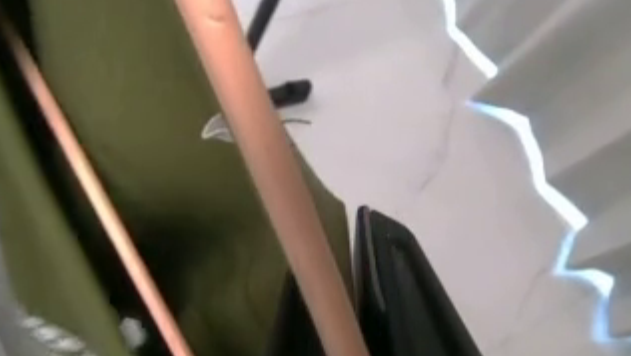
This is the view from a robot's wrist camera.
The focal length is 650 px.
Input: For the surface at 480,95 and the surface at 604,23, whose distance to the camera is larger?
Output: The surface at 480,95
Input: How much distance separates the camera from the surface at 464,291?
Output: 4.3 ft
Input: Determine whether the surface at 392,119 is located at a distance greater than 7.3 ft from the camera.
Output: No
Input: distance from camera to the surface at 422,149?
Output: 4.6 ft
